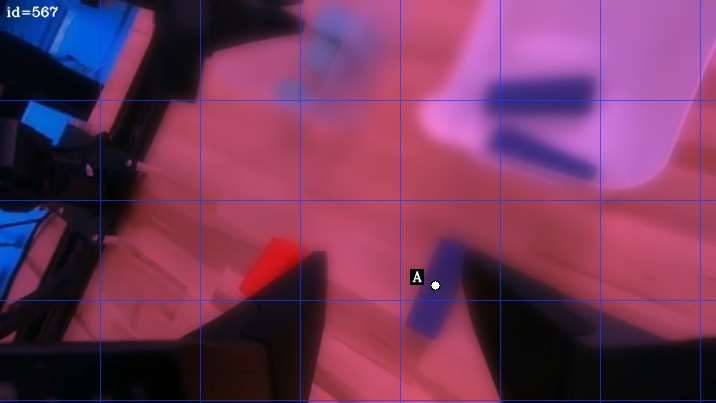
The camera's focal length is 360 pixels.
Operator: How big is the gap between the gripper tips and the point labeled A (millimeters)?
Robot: ~180 mm.
